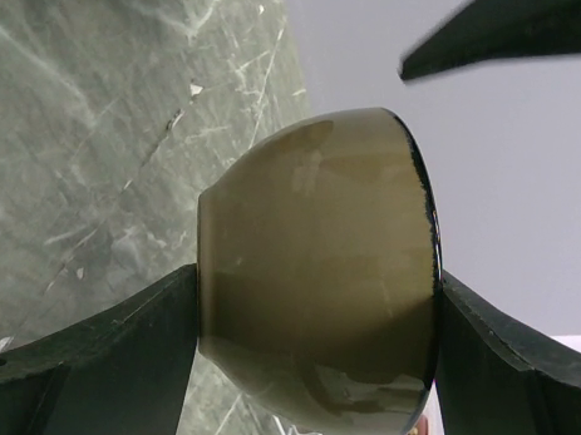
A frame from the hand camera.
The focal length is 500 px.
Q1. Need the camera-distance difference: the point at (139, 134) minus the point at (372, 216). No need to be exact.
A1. Relative to the camera, the point at (139, 134) is deeper than the point at (372, 216) by 15 centimeters.

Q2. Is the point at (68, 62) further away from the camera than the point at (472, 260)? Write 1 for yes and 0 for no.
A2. 0

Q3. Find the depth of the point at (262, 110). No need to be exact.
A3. From the viewpoint of this photo, the point at (262, 110) is 46 centimeters away.

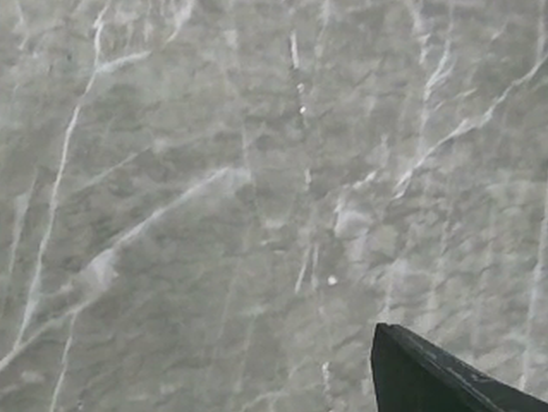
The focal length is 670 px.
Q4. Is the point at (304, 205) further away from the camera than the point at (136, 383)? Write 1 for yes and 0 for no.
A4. 1

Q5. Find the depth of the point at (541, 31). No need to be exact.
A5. From the viewpoint of this photo, the point at (541, 31) is 48 centimeters away.

